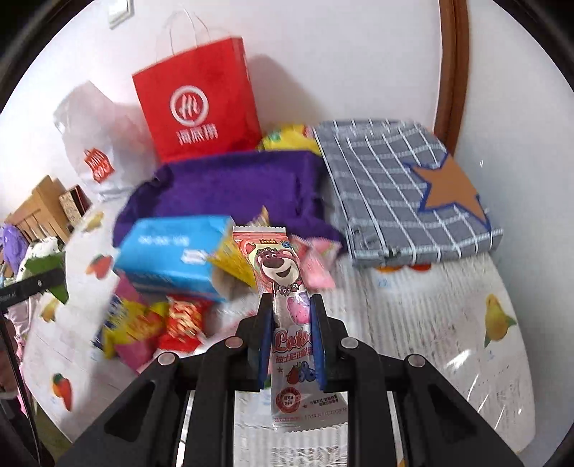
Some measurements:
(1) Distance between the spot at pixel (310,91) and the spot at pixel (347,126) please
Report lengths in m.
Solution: 0.127m
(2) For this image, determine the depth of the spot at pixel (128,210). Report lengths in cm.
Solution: 32.2cm
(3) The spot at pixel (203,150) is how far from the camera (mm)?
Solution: 409mm
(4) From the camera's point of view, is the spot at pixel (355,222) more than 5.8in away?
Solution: Yep
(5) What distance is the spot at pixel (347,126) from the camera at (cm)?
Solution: 40.3cm
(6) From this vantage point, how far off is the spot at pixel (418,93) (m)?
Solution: 0.385m
